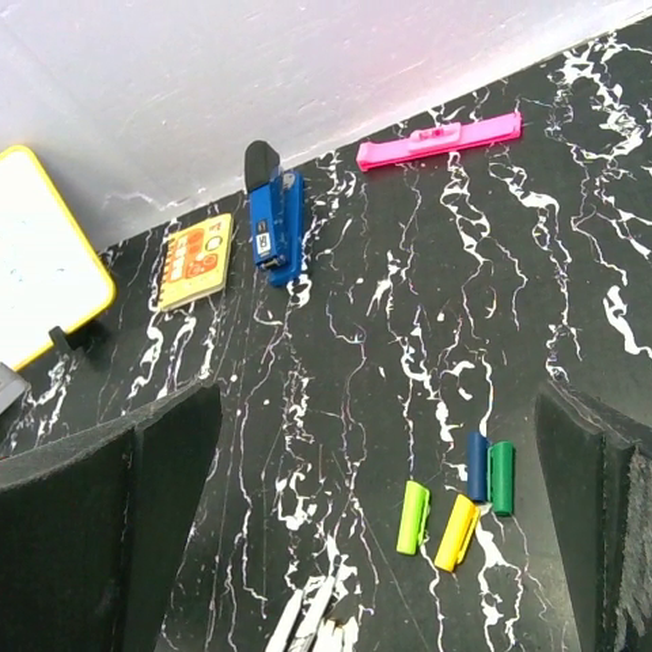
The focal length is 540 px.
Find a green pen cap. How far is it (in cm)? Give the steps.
Pixel: (503, 454)
Edges: (501, 442), (501, 515)
Size in pixels = 515 - 442 = 73 px
True size ≈ 4.2 cm
Depth = focal length · true size / size in pixels = 540 · 4.2 / 73 = 31.1 cm
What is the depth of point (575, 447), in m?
0.116
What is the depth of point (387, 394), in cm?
38.3
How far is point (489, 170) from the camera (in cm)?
45.8
